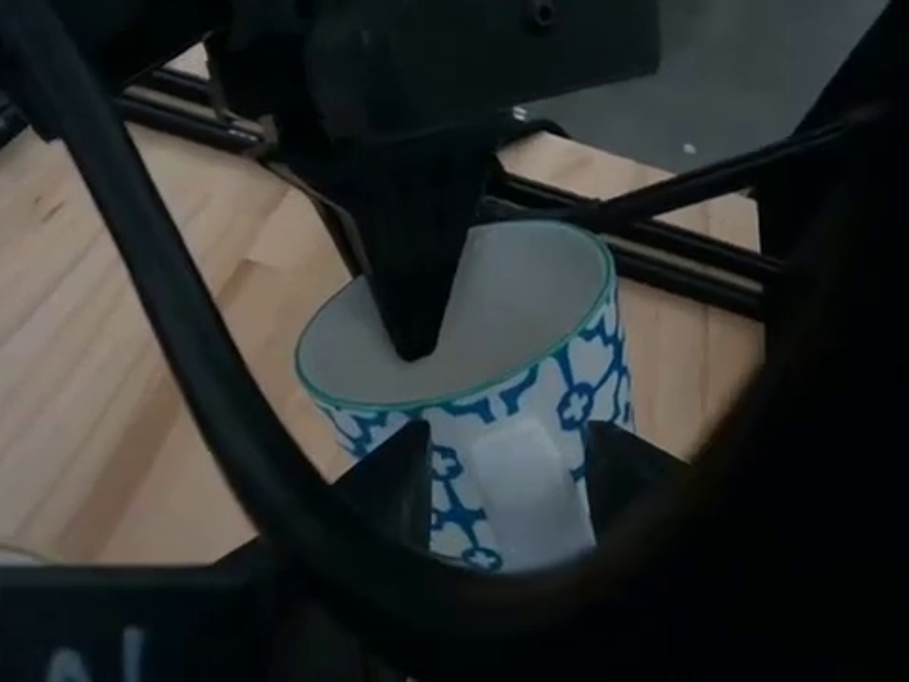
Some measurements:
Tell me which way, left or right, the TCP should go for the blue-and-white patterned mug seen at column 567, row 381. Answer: right
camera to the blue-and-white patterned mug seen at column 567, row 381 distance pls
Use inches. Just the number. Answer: 5.8
